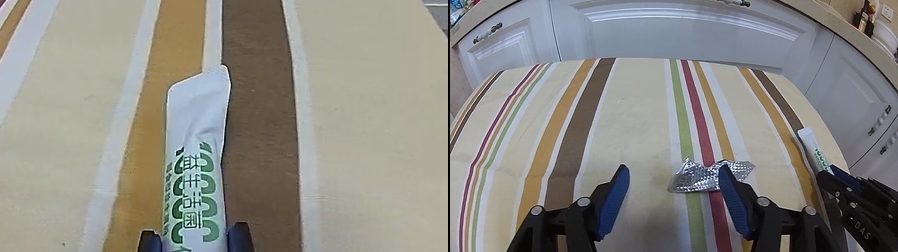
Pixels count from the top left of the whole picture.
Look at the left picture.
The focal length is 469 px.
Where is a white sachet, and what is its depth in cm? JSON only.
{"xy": [196, 166], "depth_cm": 13.1}
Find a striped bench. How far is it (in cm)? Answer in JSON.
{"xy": [378, 151], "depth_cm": 15.7}
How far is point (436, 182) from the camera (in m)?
0.145
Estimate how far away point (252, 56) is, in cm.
19.6
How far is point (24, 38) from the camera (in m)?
0.224
